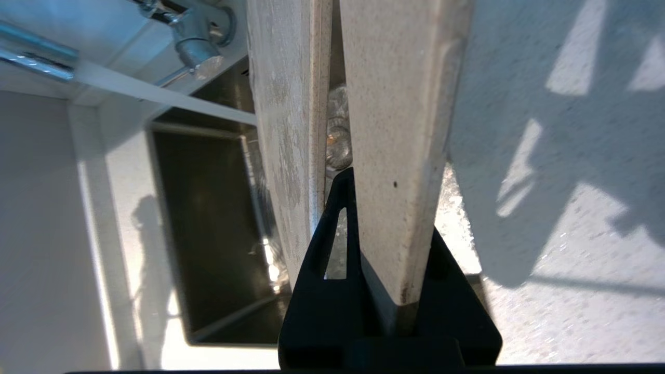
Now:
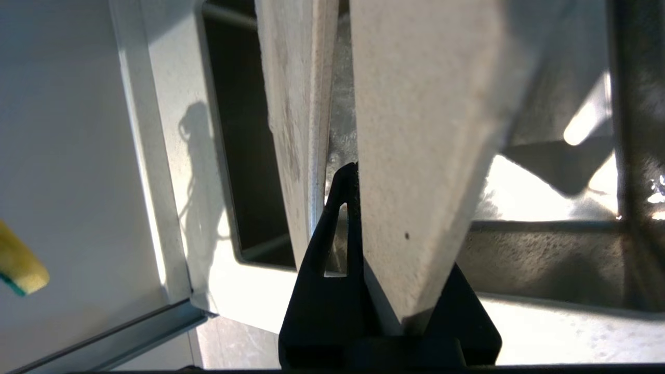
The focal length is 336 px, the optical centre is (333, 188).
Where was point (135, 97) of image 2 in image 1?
[92, 199]
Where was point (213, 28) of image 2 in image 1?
[160, 139]
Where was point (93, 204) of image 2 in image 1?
[49, 300]
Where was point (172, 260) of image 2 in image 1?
[126, 346]
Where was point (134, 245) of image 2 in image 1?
[88, 336]
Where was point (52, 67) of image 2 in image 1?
[17, 183]
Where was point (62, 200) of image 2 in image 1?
[17, 300]
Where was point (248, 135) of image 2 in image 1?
[193, 223]
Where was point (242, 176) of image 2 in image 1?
[189, 259]
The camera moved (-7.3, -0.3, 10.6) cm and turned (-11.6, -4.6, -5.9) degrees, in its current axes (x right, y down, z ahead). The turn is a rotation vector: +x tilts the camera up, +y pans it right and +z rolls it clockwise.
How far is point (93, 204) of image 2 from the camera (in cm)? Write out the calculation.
In image 1: (49, 300)
Lens distortion: small
Corrected for the turn = (49, 300) rotated by (11.6, 4.6, 5.9) degrees = (96, 199)
Shift in y = 199 - 204 = -5 px, too small to triangulate
Estimated depth: about 53.7 cm
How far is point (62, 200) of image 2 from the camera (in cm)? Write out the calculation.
In image 1: (17, 300)
Lens distortion: small
Corrected for the turn = (17, 300) rotated by (11.6, 4.6, 5.9) degrees = (68, 196)
Shift in x = 68 - 62 = 6 px, too small to triangulate
Estimated depth: about 50.8 cm
